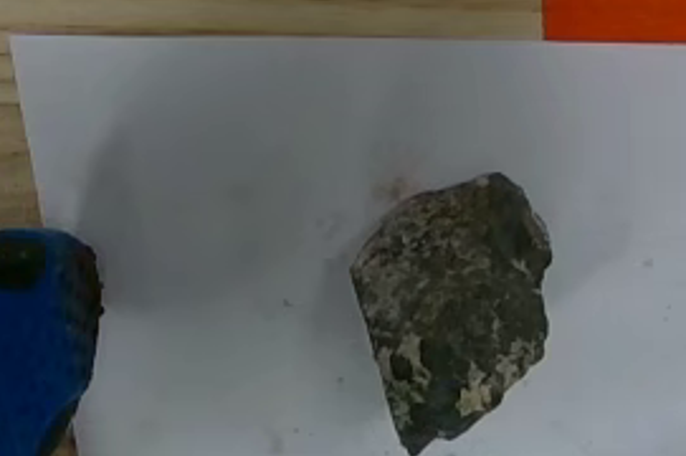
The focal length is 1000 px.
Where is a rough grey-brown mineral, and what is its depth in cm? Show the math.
Pixel: (451, 264)
Opposite edges: (431, 193), (493, 407)
Apparent size = √((493 - 431)² + (407 - 193)²) = 223 px
Physical size ≈ 2.5 cm
Distance from the camera = focal length × physical size / apparent size = 1000 × 2.5 / 223 = 11.2 cm
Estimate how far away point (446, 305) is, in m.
0.10
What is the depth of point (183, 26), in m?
0.11
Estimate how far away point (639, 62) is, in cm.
10.8
